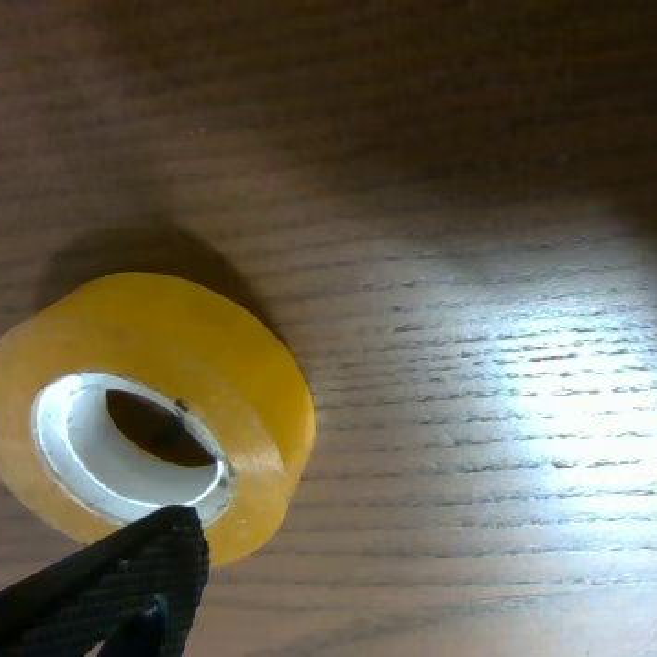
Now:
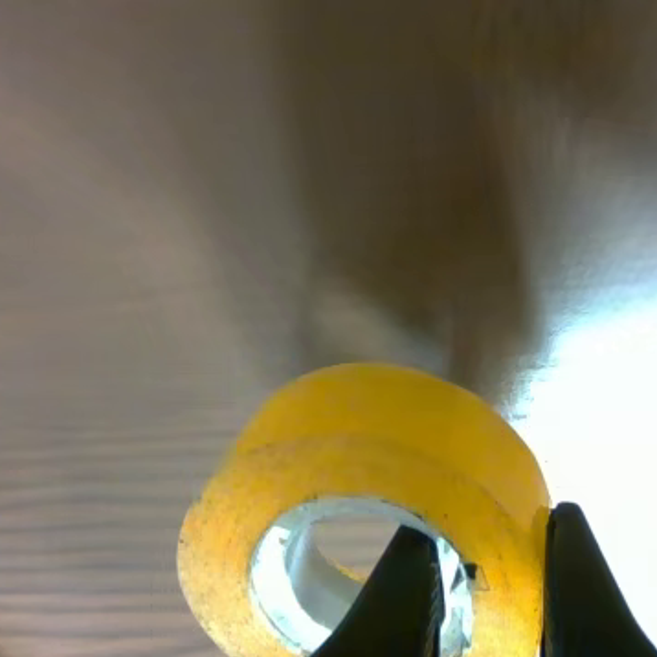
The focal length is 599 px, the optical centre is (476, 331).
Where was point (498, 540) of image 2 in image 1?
moved
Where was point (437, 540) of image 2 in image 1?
moved
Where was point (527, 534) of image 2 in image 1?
moved
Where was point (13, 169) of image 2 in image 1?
out of view
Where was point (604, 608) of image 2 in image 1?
on the gripper
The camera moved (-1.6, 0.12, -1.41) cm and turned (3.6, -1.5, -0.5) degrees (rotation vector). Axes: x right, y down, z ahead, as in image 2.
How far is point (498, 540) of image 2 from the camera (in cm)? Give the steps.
Same point in image 1: it moved, so can't triangulate
Depth by eye ≈ 7.9 cm
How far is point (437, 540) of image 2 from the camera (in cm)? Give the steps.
Same point in image 1: it moved, so can't triangulate
Depth by eye ≈ 8.0 cm
